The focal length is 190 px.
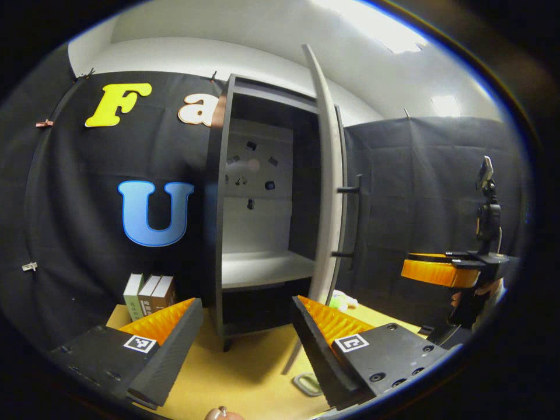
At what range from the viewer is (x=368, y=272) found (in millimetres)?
1138

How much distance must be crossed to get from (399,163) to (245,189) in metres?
1.01

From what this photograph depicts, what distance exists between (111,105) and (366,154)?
5.171ft

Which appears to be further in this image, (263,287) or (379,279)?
(379,279)

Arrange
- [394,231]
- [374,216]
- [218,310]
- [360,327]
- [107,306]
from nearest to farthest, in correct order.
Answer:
[360,327], [218,310], [107,306], [394,231], [374,216]

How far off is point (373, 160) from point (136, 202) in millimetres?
1441

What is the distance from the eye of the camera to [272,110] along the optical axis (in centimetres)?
56.6

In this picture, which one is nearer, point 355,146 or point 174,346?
point 174,346

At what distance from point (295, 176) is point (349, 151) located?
2.700ft

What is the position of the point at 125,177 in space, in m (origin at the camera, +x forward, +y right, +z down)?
(0.544, -0.604, -0.155)

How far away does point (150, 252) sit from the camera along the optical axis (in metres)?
0.63

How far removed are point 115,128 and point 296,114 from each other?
0.74 metres

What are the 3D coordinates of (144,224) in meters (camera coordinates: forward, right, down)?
(0.614, -0.549, 0.066)

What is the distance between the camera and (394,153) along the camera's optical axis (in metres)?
1.03

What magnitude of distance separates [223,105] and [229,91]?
0.165 feet

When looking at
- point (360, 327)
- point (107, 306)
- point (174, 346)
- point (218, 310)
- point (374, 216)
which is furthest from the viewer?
point (374, 216)

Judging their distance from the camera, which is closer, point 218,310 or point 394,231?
point 218,310

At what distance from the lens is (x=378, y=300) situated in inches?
39.01

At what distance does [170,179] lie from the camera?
0.68m

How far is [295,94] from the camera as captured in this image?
1.678 ft

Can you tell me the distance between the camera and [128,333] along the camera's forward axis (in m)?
0.05

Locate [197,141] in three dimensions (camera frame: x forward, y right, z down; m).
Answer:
(0.740, -0.364, -0.363)

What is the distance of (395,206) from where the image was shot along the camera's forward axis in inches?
40.87
